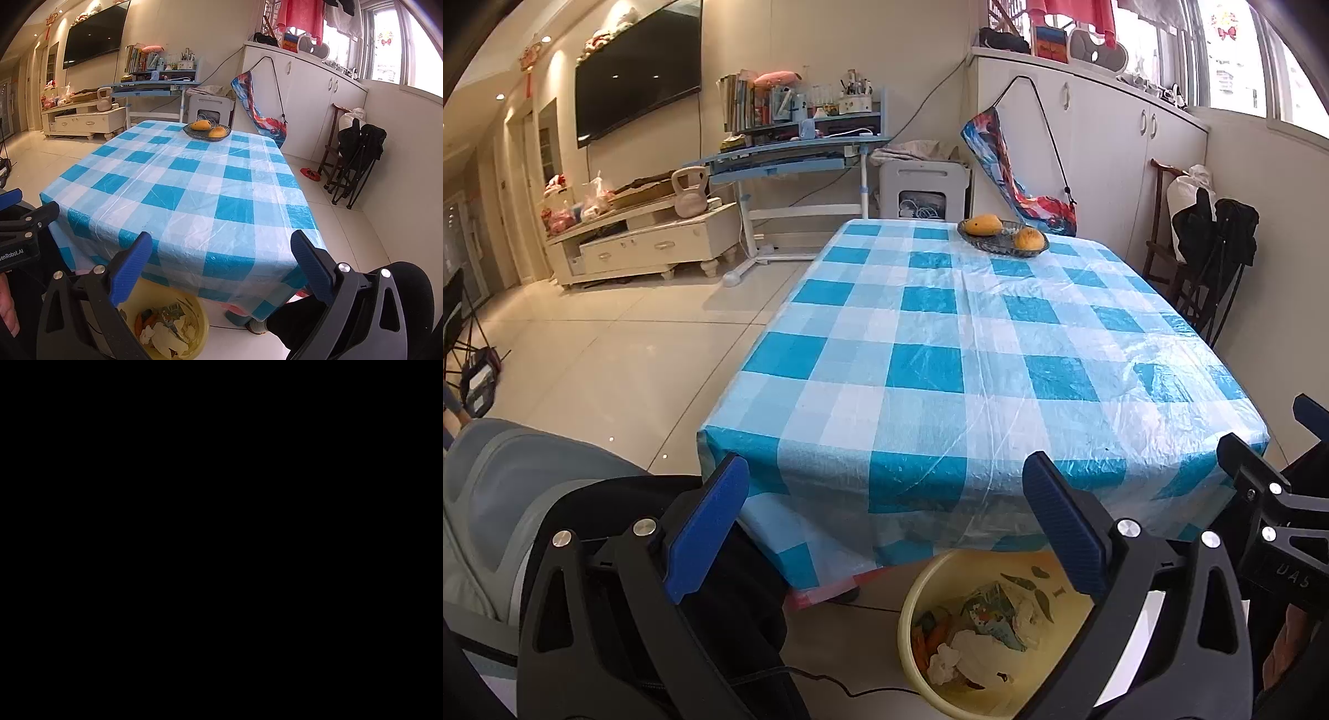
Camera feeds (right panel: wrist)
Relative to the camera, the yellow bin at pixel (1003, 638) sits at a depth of 319 mm.
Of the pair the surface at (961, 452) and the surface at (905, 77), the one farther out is the surface at (905, 77).
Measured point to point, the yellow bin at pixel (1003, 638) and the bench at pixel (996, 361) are 377 mm apart.
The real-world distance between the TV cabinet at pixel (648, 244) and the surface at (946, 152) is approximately 1486 mm.
